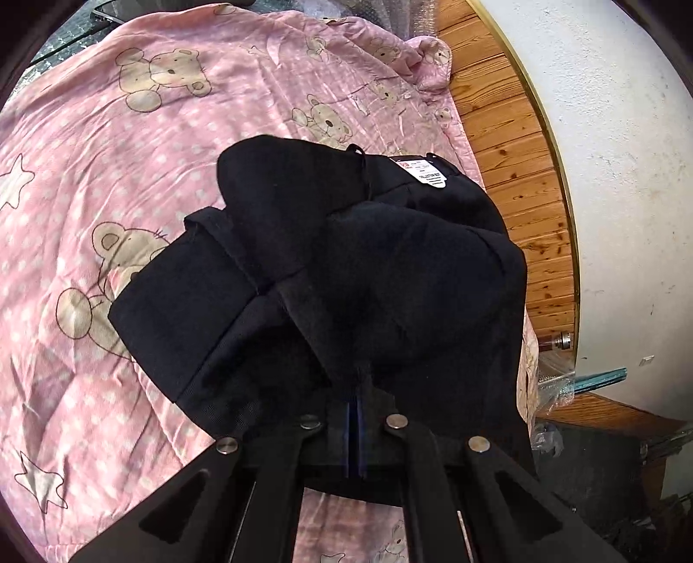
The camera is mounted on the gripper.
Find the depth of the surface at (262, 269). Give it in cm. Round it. 11 cm
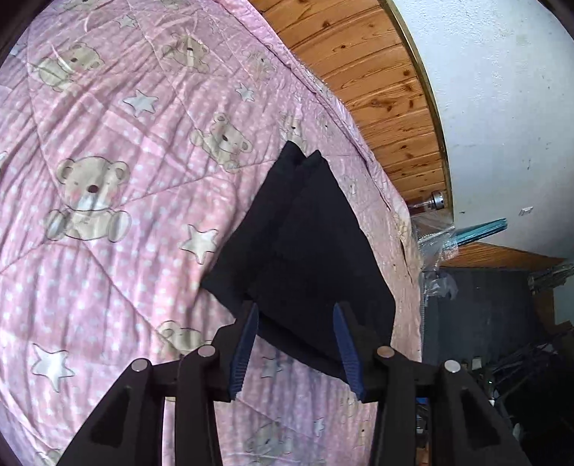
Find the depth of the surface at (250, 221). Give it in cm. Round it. 20 cm
